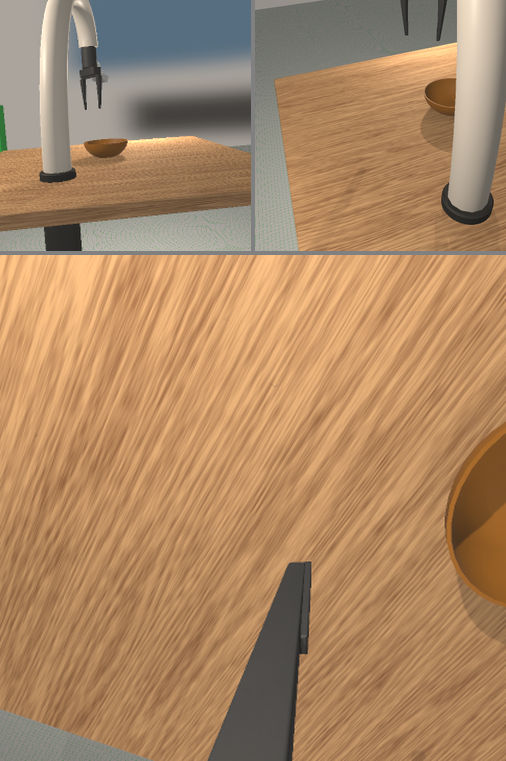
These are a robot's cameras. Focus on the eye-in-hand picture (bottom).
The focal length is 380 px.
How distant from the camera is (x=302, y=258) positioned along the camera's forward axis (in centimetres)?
22.3

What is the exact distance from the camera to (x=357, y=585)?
30.8cm

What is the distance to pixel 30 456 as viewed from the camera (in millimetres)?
303

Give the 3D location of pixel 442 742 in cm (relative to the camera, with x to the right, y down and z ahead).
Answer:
(20.6, 25.1, 37.3)

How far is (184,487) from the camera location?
295mm

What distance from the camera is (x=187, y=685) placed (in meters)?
0.379

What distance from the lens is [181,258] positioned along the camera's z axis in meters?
0.235

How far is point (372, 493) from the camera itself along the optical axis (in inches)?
10.78

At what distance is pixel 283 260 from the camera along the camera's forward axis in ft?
0.738

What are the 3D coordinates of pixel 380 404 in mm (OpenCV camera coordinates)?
(90, -71, 248)

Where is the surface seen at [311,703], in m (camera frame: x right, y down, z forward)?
(0.062, 0.194, 0.371)

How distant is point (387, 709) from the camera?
1.188 feet
